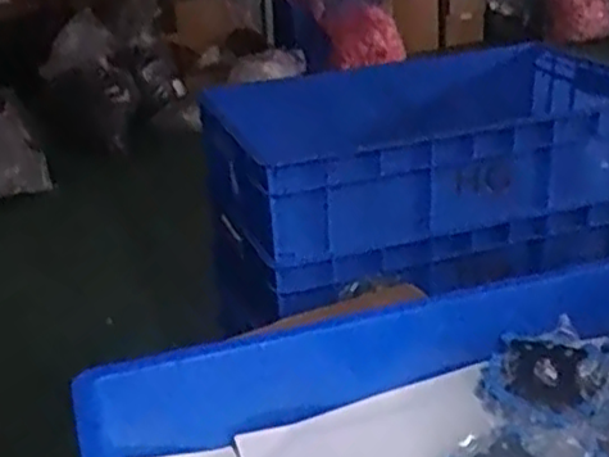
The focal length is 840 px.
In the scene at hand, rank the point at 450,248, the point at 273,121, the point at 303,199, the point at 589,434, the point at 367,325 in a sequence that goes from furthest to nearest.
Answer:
1. the point at 273,121
2. the point at 450,248
3. the point at 303,199
4. the point at 367,325
5. the point at 589,434

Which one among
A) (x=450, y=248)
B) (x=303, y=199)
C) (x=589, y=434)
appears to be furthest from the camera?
(x=450, y=248)

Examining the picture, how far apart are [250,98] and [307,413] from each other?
65.9cm

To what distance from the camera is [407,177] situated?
3.514 feet

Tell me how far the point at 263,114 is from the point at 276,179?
33.8cm

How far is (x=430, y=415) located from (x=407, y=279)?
36.8cm

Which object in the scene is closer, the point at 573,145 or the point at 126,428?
the point at 126,428

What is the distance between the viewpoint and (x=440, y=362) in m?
0.827

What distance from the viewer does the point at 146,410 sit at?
0.701 m

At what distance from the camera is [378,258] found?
111.1cm

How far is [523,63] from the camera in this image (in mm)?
1457

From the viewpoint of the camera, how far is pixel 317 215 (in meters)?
1.045

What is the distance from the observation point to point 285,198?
1028 millimetres

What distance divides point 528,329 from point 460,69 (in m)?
0.688

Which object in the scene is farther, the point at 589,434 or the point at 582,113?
the point at 582,113

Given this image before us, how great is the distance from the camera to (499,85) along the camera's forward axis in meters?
1.452

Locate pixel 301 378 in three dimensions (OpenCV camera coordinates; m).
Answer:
(-0.002, 0.138, 0.772)

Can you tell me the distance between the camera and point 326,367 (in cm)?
78.1

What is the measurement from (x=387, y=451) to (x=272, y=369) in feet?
0.411

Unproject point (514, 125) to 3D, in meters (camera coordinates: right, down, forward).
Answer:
(0.280, -0.138, 1.115)

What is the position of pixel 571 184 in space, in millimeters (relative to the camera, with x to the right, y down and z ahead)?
(373, -62, 1168)

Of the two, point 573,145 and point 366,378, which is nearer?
point 366,378

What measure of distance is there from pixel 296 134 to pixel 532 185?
392mm
